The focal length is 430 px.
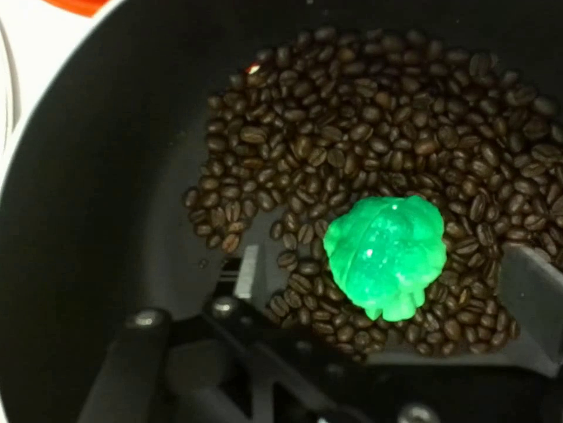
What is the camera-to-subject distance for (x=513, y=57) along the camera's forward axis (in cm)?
18.1

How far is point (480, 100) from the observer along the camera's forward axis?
19.9 cm

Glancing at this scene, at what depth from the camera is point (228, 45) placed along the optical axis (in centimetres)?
19.1

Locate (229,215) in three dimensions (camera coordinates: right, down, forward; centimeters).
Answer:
(-2.8, 0.2, 22.9)

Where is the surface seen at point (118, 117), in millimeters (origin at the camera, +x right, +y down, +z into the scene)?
(-63, -36, 170)

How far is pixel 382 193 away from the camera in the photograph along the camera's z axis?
21.4 cm

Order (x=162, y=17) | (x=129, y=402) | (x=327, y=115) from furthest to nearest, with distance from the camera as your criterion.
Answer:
(x=327, y=115) > (x=162, y=17) > (x=129, y=402)

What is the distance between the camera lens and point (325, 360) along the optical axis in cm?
8.8

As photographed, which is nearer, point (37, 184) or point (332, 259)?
point (37, 184)

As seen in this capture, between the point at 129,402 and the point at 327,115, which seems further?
the point at 327,115

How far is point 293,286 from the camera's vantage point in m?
0.228

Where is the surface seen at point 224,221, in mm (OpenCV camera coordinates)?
(-30, 5, 230)

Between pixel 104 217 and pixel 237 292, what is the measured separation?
0.317ft

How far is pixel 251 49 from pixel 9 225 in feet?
0.405

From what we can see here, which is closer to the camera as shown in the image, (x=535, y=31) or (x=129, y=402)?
(x=129, y=402)

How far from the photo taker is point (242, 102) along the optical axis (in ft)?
0.705

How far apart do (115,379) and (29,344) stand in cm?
8.7

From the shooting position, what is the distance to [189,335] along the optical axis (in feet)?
0.363

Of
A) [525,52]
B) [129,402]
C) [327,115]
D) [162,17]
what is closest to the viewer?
[129,402]

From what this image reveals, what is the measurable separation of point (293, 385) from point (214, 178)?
0.157 meters

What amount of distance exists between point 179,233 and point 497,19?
0.178 meters

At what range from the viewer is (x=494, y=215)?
0.204 metres

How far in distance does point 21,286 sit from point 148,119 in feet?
0.272
